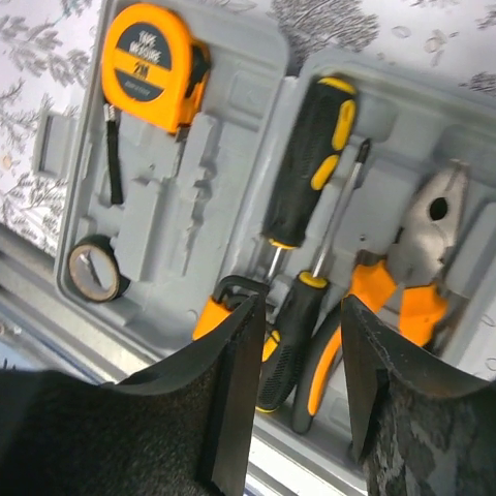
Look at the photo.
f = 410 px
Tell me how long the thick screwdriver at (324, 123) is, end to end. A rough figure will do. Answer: 106 millimetres
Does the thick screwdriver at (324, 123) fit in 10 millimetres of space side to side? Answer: nope
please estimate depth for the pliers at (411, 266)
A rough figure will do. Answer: 183 millimetres
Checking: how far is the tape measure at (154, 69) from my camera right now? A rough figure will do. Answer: 213 millimetres
